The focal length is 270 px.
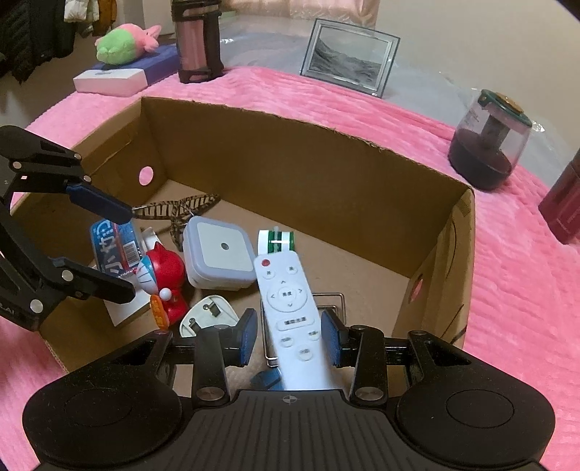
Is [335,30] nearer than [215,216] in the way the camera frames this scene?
No

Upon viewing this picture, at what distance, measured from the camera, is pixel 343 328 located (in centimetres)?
10.9

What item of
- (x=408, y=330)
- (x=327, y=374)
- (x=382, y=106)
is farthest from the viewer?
(x=382, y=106)

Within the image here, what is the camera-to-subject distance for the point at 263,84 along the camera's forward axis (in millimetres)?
503

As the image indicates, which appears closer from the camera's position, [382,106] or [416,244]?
[416,244]

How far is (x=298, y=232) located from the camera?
0.292 metres

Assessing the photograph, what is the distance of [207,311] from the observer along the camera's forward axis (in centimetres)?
22.1

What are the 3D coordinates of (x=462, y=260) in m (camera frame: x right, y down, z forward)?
(0.095, 0.006, 0.127)

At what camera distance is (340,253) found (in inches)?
10.92

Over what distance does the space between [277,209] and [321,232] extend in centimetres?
5.2

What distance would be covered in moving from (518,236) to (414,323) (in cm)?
31.4

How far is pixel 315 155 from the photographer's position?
0.205 meters

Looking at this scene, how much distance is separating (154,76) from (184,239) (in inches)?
24.59

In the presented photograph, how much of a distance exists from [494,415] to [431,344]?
0.134 ft

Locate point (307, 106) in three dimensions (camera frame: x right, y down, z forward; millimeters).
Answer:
(33, -264, 450)

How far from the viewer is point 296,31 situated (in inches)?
39.56

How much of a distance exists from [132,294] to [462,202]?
22.3 cm

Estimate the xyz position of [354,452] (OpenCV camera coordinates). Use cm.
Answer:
(1.2, 3.7, 3.8)

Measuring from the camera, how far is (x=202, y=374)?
0.214 ft

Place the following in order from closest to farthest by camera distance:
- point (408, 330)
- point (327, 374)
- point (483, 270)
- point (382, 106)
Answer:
point (327, 374), point (408, 330), point (483, 270), point (382, 106)

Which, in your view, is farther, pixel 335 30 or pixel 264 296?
pixel 335 30

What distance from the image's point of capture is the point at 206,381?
0.062 meters

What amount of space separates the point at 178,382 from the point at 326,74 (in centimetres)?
68.8
